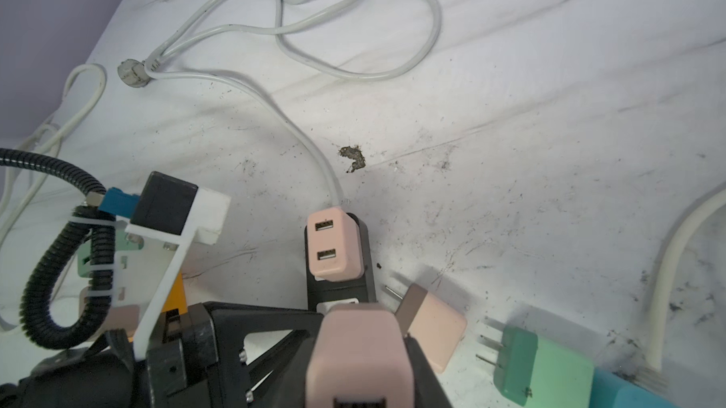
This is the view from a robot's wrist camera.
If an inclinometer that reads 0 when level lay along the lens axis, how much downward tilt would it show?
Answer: 69°
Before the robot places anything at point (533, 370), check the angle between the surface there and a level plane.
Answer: 4°
